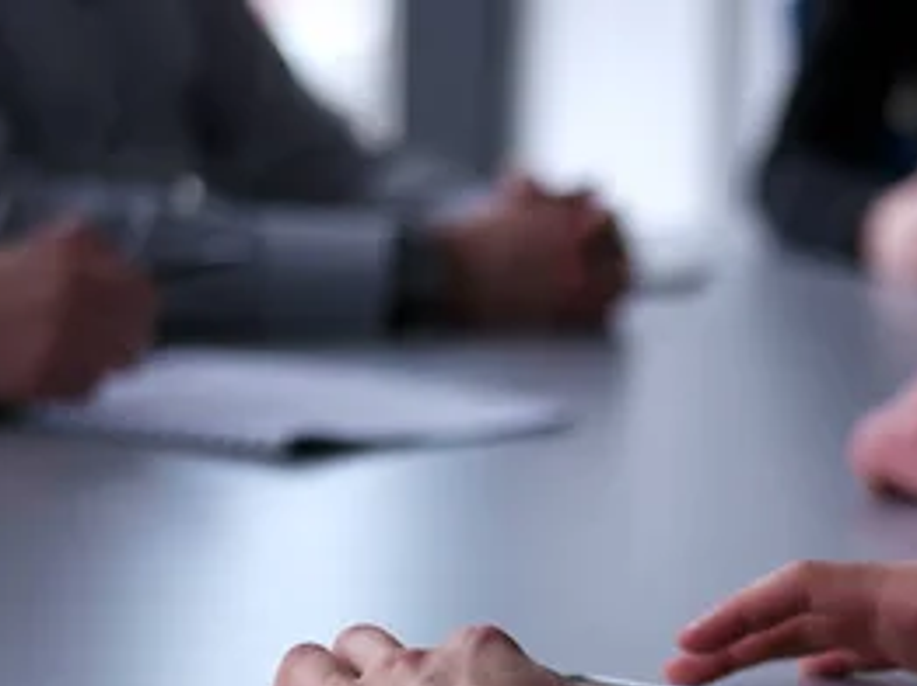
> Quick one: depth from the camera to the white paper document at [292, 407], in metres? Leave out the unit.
1.772
